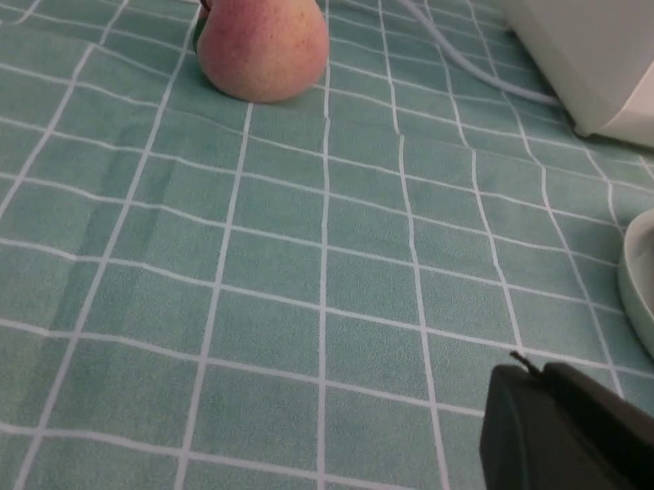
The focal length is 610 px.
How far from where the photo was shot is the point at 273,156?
1.066 feet

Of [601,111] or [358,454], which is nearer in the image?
[358,454]

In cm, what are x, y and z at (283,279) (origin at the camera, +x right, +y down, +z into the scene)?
(-1.9, 1.5, 26.6)

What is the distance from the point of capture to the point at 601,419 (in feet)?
0.319

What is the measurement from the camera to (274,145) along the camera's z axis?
0.332m

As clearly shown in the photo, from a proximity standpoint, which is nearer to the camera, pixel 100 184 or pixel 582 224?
pixel 100 184

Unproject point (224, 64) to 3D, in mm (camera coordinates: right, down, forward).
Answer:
(-56, -98, 333)

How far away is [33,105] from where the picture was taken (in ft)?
0.964

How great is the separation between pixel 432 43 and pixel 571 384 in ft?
1.445

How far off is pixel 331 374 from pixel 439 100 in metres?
0.261

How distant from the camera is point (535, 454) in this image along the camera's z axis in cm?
8.9

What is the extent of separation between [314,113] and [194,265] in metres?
0.152

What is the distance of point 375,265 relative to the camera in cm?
29.2

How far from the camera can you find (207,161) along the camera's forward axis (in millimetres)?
305

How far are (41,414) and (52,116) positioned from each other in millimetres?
159

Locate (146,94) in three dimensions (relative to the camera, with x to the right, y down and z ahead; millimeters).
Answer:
(-97, -81, 327)

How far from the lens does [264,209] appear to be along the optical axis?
0.294 m

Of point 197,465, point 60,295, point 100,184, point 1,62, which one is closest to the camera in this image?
point 197,465

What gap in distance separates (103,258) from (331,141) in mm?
158

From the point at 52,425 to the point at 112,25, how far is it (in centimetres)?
26.0

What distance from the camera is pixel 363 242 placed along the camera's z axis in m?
0.300

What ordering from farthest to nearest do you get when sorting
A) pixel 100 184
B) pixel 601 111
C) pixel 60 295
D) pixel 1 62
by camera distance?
1. pixel 601 111
2. pixel 1 62
3. pixel 100 184
4. pixel 60 295

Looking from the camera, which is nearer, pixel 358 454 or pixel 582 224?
pixel 358 454
